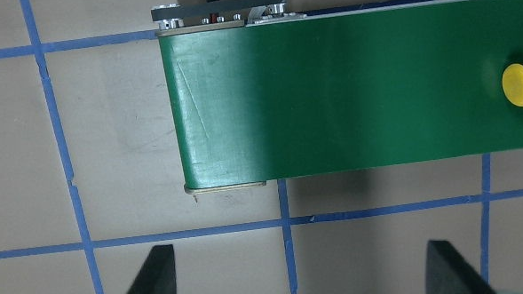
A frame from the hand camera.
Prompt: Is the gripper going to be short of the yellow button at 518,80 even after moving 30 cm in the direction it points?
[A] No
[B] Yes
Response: [A]

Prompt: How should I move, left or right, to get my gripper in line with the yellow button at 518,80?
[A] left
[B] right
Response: [B]

